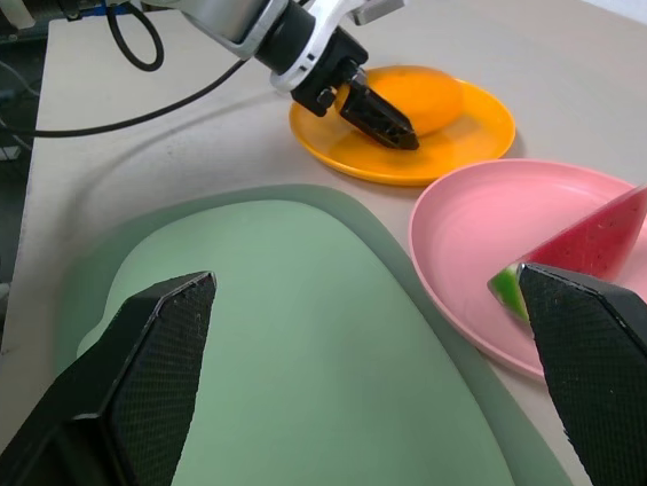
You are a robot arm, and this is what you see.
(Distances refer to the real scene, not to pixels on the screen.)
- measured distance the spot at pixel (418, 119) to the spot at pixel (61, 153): 31.9 centimeters
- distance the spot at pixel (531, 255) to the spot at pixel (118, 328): 21.9 centimeters
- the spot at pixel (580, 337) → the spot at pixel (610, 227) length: 21.9 centimeters
